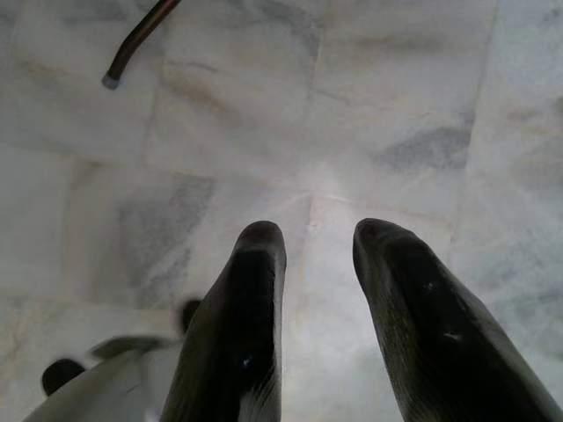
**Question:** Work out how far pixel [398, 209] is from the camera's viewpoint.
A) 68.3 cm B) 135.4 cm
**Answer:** A

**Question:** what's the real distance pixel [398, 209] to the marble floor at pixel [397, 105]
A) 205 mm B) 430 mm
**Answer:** A

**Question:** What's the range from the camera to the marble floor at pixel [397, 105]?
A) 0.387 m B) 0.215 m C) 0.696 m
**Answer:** C

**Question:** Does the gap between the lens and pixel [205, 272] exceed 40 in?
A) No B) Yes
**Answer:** A

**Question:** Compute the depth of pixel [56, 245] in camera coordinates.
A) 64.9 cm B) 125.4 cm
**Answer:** A

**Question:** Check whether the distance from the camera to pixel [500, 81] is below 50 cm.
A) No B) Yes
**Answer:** A

